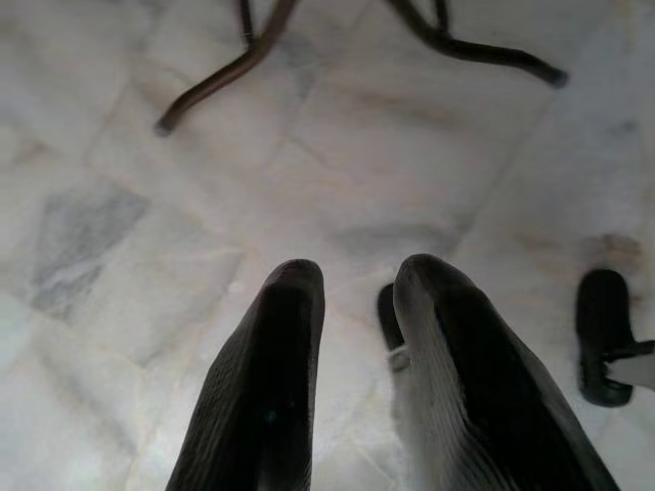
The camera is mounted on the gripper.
In this picture, how far from the camera is the spot at 247,18? Measure in cm. Answer: 56.6
What's the depth to the spot at 396,234? Measure in cm. Answer: 66.0
What depth does the camera see the spot at 192,40 at? Measure in cm. Answer: 78.7
What's the distance from my viewpoint to the spot at 129,194? Measure in cm. Answer: 71.0
Judge whether the spot at 149,135 lies more than 50 centimeters away from the camera. Answer: yep
